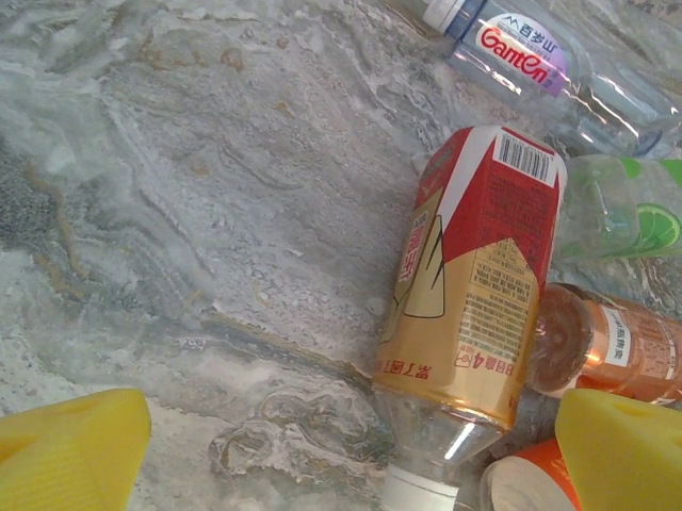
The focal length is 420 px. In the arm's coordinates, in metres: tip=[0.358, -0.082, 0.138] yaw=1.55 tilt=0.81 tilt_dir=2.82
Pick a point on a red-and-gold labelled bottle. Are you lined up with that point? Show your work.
Red-and-gold labelled bottle: pixel (474, 289)
Spot straight below the gripper: (278, 402)
Offset right in the picture ~ 0.071 m
Offset up in the picture ~ 0.046 m
Picture right, in the arm's axes = (cos(yaw), sin(yaw)) = (cos(1.55), sin(1.55)) = (0.021, 1.000)
Picture up, in the arm's axes = (-sin(yaw), cos(yaw)) = (-1.000, 0.021)
Move = offset right * picture right + offset up * picture up = 0.071 * (0.021, 1.000) + 0.046 * (-1.000, 0.021) = (-0.045, 0.072) m
Goal = tip + move = (0.358, -0.082) + (-0.045, 0.072) = (0.313, -0.010) m
Distance to move = sqrt((-0.045)**2 + 0.072**2) = 0.085 m
Lined up (within 0.02 m)? 0.085 >= 0.02, so no
